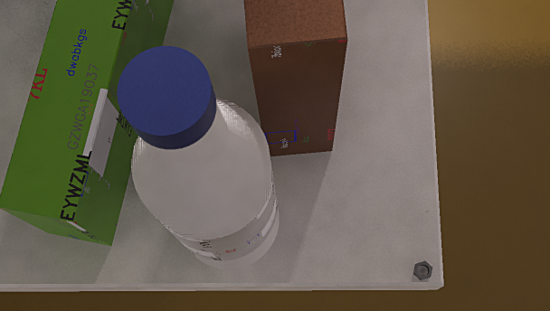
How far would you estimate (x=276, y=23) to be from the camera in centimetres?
31.8

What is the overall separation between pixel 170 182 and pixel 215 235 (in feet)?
0.171

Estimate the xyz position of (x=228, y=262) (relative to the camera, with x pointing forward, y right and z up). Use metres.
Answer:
(0.437, -0.026, -0.059)

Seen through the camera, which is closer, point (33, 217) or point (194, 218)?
point (194, 218)

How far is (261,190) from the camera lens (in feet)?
1.099

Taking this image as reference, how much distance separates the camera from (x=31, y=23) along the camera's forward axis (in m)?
0.511

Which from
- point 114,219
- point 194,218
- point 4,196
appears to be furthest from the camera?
point 114,219

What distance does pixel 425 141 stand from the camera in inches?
18.97

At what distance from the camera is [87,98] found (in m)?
0.406

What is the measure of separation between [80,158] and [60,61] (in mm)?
54

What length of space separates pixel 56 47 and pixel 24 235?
0.127 m

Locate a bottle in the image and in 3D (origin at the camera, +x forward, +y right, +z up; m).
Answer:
(198,159), at (0.282, -0.027, -0.001)

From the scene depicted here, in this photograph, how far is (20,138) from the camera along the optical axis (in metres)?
0.402

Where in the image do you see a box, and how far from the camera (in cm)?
[80, 89], 40.8 cm

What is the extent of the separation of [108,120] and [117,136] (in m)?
0.023

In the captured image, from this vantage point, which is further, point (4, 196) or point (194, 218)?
point (4, 196)

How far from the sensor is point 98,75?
0.409 metres

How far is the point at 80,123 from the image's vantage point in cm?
40.3

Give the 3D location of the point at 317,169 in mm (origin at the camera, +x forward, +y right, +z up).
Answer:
(480, 25, -8)
